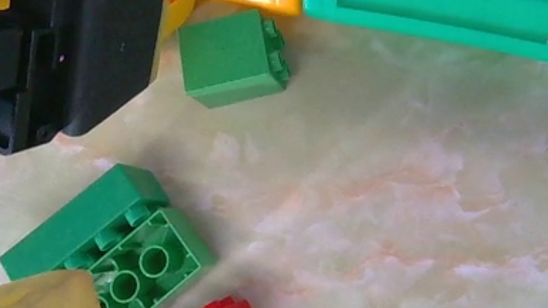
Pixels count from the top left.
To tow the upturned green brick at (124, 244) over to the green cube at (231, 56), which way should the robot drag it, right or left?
Right.

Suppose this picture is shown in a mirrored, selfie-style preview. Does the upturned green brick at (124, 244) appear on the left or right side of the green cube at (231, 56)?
Right.

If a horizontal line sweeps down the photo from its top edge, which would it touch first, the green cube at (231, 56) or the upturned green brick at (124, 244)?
The green cube.

